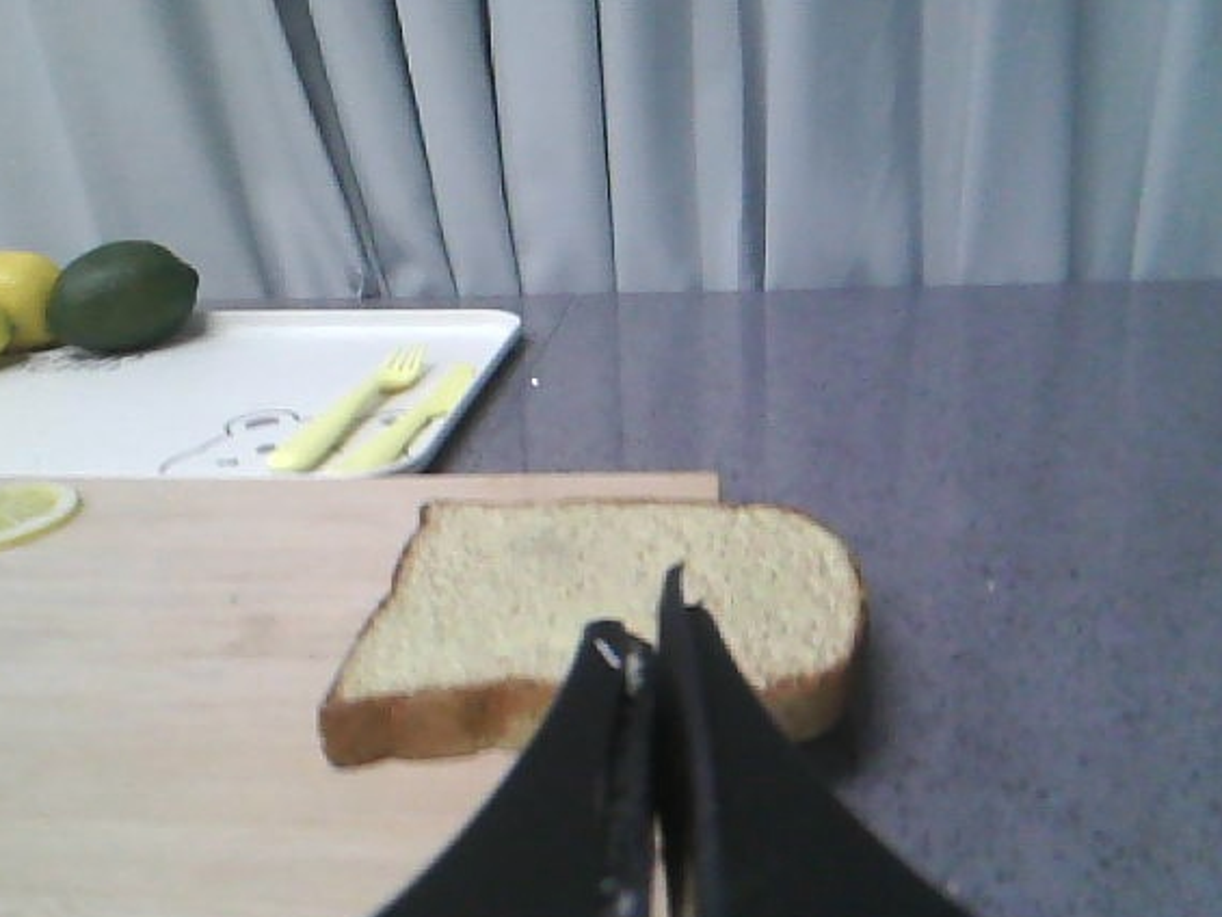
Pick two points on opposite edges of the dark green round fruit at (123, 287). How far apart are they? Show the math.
True span ≈ 6.9 cm
Edges: (123, 241), (123, 351)
Span in the image = 351 - 241 = 110 px
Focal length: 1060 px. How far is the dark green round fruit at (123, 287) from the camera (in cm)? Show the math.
Depth = focal length · true span / span in the image = 1060 · 6.9 / 110 = 66.5 cm
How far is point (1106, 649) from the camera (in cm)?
33.0
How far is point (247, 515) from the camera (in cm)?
41.1
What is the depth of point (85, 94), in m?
0.77
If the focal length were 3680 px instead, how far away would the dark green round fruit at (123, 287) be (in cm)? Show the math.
Depth = focal length · true span / span in the image = 3680 · 6.9 / 110 = 230.8 cm
